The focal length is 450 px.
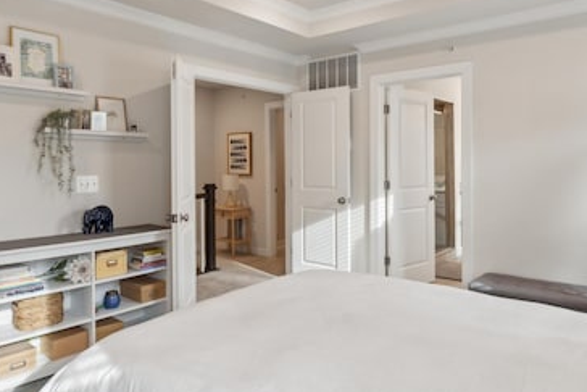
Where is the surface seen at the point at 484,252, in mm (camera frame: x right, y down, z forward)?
(1565, 452, 3839)

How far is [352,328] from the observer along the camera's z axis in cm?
172

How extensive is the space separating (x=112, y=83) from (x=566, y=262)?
360cm

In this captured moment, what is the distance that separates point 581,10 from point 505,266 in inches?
78.8

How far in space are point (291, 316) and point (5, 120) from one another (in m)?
2.19

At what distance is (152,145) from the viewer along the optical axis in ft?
11.7

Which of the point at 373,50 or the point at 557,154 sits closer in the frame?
the point at 557,154

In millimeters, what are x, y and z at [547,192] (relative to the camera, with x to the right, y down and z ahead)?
(1913, -35, 3513)

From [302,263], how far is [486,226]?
1.83 metres

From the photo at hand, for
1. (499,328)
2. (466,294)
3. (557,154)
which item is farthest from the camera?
(557,154)

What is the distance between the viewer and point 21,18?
2742mm

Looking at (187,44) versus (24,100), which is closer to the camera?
(24,100)

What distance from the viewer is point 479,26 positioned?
3.70m

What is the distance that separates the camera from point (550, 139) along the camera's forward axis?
3.48m

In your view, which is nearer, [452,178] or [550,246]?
[550,246]

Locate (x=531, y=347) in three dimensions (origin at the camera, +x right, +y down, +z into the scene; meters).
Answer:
(0.77, 0.49, 1.55)

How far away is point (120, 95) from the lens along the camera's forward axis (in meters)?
3.31

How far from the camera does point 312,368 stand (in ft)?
4.49

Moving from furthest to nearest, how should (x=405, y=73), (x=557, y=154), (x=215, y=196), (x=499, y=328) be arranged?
(x=215, y=196) > (x=405, y=73) > (x=557, y=154) > (x=499, y=328)

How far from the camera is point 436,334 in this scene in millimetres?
1663

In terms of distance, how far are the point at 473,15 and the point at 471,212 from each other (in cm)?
159

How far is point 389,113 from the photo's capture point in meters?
4.44

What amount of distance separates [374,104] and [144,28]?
2213 millimetres
